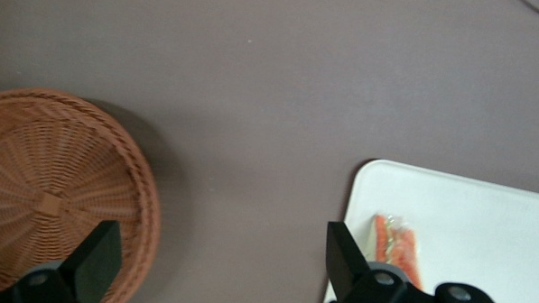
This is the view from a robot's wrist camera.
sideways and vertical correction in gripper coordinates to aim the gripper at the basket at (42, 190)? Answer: 9.9 in left and 3.5 in down
